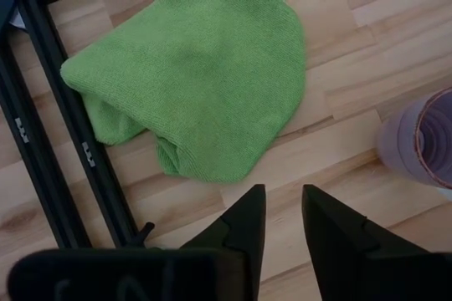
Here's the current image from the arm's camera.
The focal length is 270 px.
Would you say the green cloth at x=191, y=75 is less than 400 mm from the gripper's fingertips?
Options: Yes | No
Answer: Yes
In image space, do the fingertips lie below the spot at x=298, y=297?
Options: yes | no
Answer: no
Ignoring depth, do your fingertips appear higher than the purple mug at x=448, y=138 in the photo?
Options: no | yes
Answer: no
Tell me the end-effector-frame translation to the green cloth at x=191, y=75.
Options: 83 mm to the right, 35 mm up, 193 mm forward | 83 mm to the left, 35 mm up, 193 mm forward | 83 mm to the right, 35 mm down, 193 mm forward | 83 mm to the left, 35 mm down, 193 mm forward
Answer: 83 mm to the left, 35 mm up, 193 mm forward
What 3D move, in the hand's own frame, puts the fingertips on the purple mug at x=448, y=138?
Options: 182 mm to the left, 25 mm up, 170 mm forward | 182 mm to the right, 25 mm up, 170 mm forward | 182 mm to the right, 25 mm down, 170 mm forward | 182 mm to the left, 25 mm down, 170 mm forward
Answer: 182 mm to the right, 25 mm down, 170 mm forward
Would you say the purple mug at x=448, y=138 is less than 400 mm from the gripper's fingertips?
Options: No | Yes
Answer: Yes
